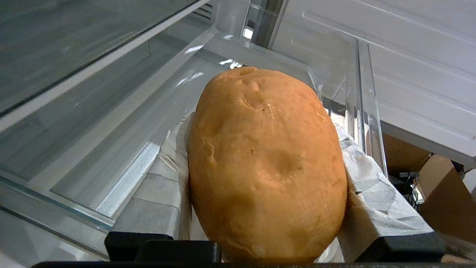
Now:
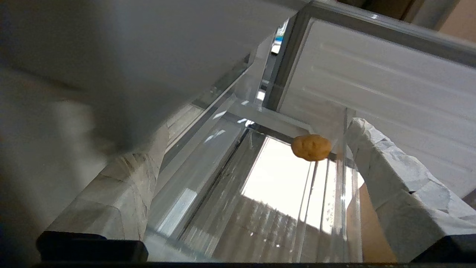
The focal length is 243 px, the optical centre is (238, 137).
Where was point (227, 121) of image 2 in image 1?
[206, 61]
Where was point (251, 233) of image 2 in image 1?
hidden
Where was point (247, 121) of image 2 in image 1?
[233, 63]
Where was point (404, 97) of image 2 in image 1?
[438, 21]
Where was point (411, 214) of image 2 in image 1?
on the gripper
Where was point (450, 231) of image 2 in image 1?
on the gripper
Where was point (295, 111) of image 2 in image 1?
[292, 47]
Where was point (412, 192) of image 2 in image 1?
on the gripper
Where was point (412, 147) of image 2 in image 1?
[435, 91]
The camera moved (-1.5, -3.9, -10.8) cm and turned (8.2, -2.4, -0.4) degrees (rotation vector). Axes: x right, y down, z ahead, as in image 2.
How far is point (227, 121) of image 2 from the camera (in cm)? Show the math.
In image 1: (206, 61)
Lens distortion: small
With the camera's turn undone = (206, 61) rotated by (-8.2, 2.4, 0.4) degrees = (218, 98)
Shift in y = 98 − 121 = -23 px
Pixels from centre = 98 − 137 = -39 px
Depth = (focal length × move down − pixels from centre × move ahead) ÷ shift = (243 × (-3.9) − (-39) × (-10.8)) ÷ (-23) = (-947.7 − 421.2) ÷ (-23) = -1368.9 ÷ (-23) = 59.5 cm
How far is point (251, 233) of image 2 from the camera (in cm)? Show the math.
In image 1: hidden, so can't triangulate
Depth by eye ≈ 40.6 cm
